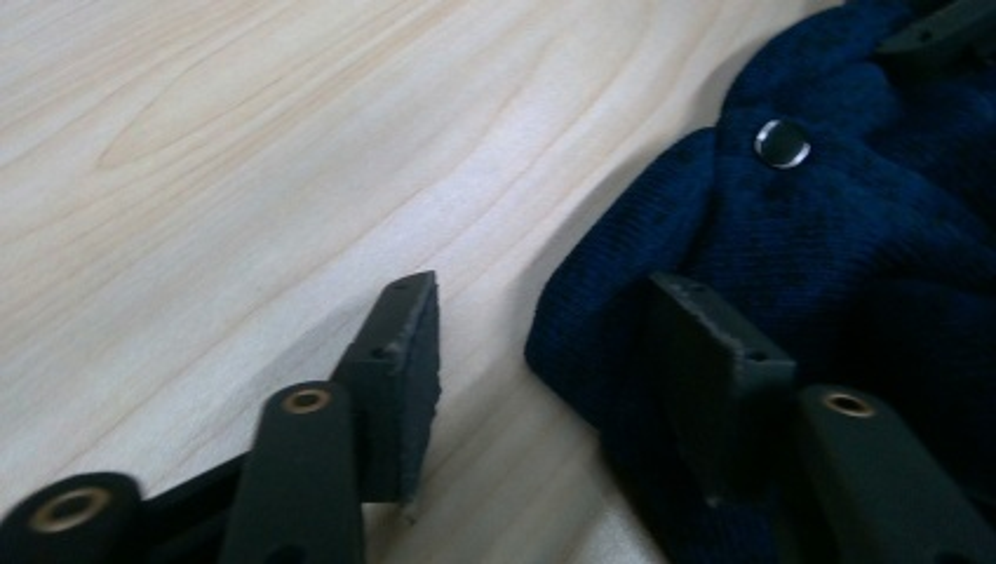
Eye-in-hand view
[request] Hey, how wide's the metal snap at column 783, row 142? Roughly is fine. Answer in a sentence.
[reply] A gripper closing on the metal snap at column 783, row 142 needs an opening of about 1 cm.
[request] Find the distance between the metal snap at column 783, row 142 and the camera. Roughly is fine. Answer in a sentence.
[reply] The z-distance from the camera to the metal snap at column 783, row 142 is 11 cm.
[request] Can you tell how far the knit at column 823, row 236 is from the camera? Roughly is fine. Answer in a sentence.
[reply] Looking through the camera, the knit at column 823, row 236 is about 9 cm away.
